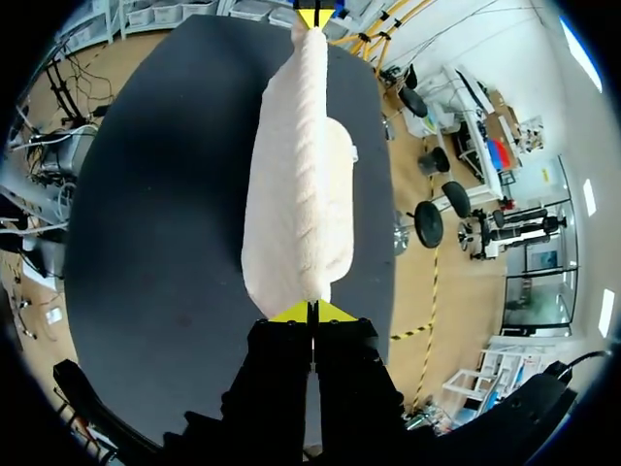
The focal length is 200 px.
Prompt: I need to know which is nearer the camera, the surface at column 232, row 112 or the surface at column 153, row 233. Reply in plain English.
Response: Of the surface at column 232, row 112 and the surface at column 153, row 233, the camera is closer to the surface at column 153, row 233.

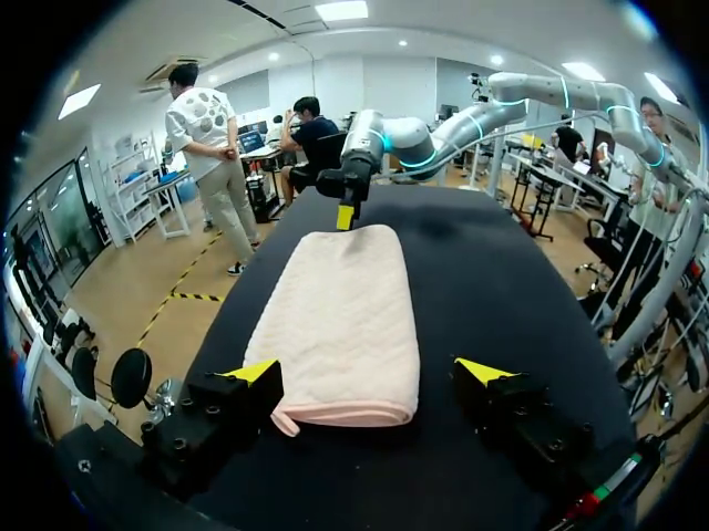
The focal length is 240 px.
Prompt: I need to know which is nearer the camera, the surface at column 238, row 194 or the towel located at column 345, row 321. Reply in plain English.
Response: Of the surface at column 238, row 194 and the towel located at column 345, row 321, the camera is closer to the towel located at column 345, row 321.

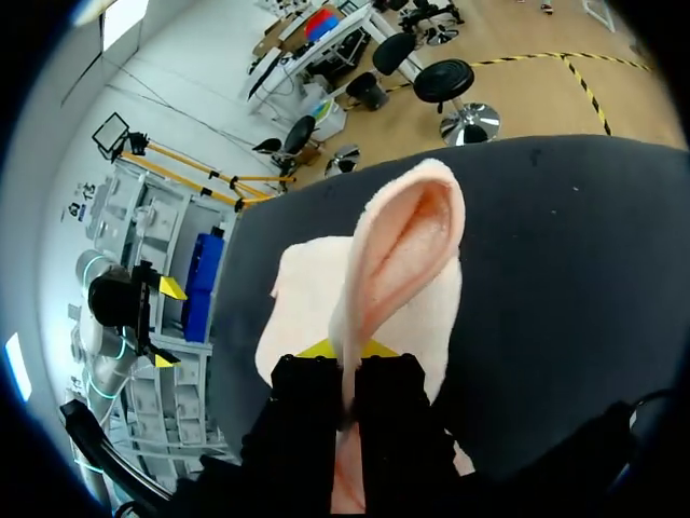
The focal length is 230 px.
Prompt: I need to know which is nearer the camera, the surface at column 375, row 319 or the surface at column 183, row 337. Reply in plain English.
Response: Of the surface at column 375, row 319 and the surface at column 183, row 337, the camera is closer to the surface at column 375, row 319.

